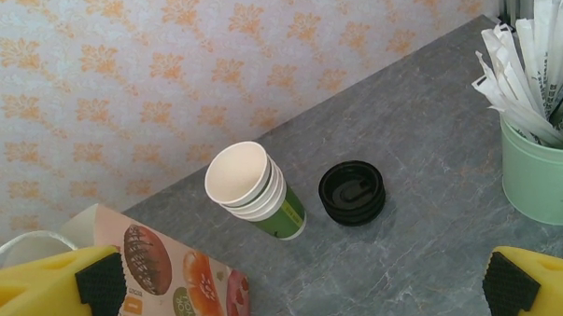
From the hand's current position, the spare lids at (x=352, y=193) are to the right.
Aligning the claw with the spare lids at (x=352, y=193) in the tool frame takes 70 mm to the right and 238 mm down.
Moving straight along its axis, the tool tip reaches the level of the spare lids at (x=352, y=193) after 354 mm.
